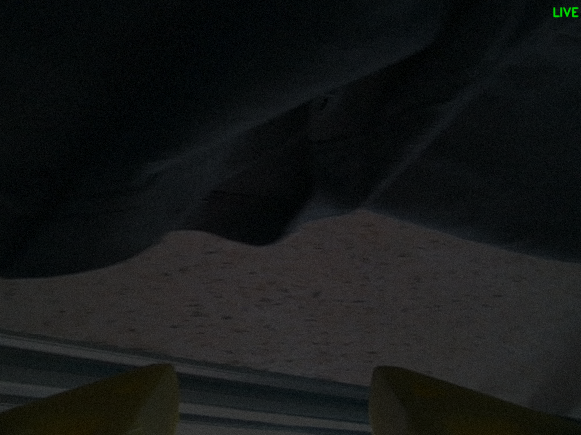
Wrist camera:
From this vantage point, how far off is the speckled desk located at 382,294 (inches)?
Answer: 10 in
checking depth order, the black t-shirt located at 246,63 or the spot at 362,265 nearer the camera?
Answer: the black t-shirt located at 246,63
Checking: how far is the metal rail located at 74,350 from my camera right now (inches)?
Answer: 8 in
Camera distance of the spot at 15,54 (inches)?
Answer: 5 in
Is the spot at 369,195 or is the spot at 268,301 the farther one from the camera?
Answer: the spot at 268,301
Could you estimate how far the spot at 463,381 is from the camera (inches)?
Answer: 13 in
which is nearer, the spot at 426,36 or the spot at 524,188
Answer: the spot at 426,36
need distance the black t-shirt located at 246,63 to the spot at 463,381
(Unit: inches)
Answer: 12 in
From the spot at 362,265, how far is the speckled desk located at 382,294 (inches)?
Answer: 1 in
